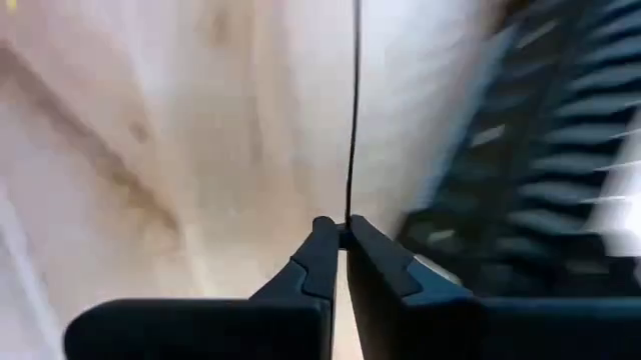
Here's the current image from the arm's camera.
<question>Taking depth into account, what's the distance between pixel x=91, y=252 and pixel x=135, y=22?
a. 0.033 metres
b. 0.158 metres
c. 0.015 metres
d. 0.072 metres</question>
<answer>d.</answer>
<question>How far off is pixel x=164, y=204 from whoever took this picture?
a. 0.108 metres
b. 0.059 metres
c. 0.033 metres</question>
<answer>a.</answer>
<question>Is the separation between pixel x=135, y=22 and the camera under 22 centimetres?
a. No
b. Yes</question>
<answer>b.</answer>
